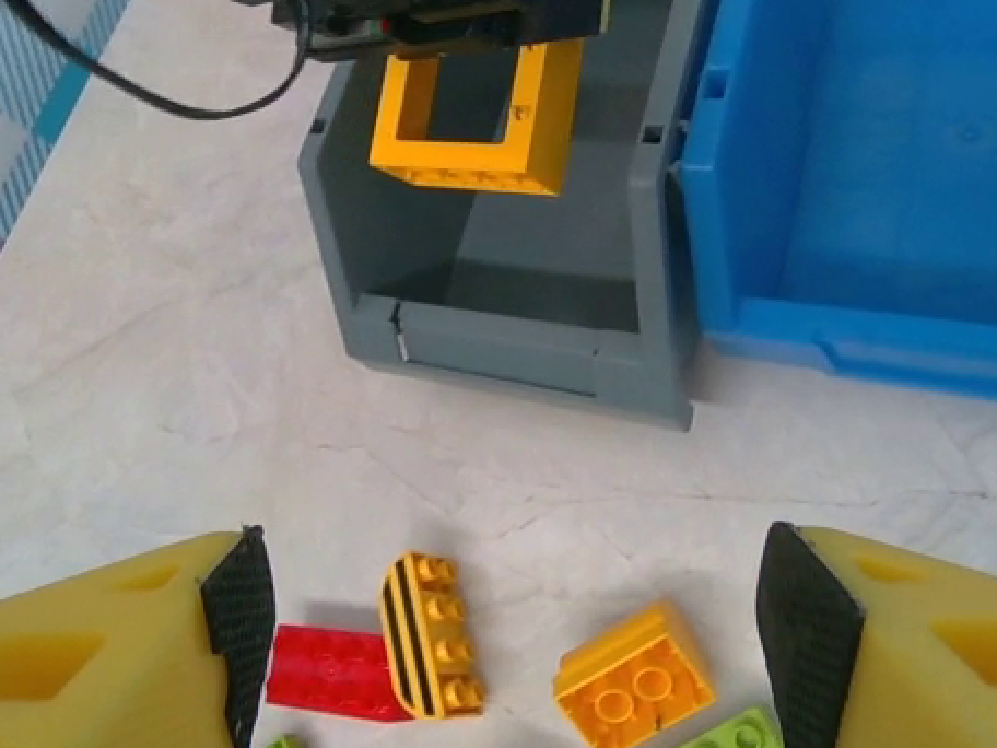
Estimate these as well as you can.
1. Were the photo reflected across its vertical midline, where would the flat red brick @ 335,670 end up, left or right?
right
2. If the image were spun half a turn in its own plane, would the striped yellow brick @ 427,637 lie to the right or left of the orange brick @ 632,679?
right
3. If one person said the orange brick @ 632,679 is left of the striped yellow brick @ 427,637 and another said the striped yellow brick @ 427,637 is left of the orange brick @ 632,679, which claim would be right, the second claim or the first claim?
the second claim
4. Which way should the camera turn, left or right, for the flat red brick @ 335,670 to still be visible after whatever is at the centre of the current view has left the frame?
left
